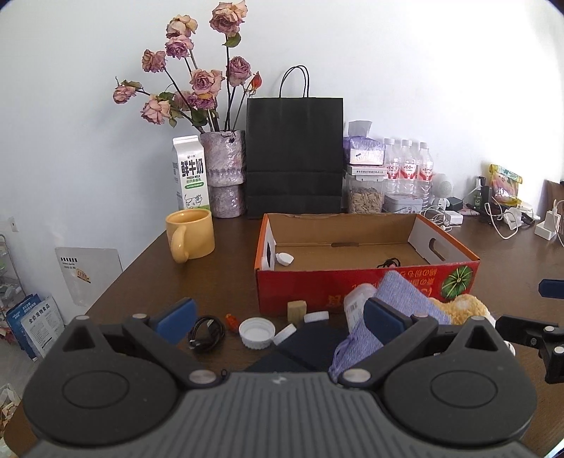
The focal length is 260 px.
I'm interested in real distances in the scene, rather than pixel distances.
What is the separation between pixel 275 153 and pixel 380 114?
1.172 feet

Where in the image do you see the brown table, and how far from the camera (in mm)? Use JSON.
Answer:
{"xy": [229, 282], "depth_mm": 417}

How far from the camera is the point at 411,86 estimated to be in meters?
0.66

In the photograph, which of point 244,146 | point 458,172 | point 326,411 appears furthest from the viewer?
point 458,172

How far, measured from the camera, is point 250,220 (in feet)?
2.30

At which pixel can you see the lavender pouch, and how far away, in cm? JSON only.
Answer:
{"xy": [398, 299], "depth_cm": 22.7}

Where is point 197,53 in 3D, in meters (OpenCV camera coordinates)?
(-0.255, -0.556, 0.638)

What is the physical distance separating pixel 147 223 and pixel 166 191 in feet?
0.47

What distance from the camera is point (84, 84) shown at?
0.65m

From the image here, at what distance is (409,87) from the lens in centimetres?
66.2

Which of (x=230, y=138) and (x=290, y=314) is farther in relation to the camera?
(x=230, y=138)

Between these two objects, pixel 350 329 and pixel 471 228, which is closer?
pixel 350 329

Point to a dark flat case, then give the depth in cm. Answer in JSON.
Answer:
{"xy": [310, 347], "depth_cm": 24.2}

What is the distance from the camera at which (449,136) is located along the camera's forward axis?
28.05 inches

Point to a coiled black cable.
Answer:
[206,333]

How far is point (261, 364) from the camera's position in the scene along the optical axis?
0.743 feet

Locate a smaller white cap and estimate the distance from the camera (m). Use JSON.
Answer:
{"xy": [284, 334], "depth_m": 0.268}

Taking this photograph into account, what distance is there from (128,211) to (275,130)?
59.6 centimetres

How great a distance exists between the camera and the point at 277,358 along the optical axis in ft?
0.76

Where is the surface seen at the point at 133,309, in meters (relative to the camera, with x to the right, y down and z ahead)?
(-0.220, 0.111, 0.340)

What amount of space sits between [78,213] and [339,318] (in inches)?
41.59

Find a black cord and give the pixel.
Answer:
[390, 262]

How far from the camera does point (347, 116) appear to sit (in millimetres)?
710
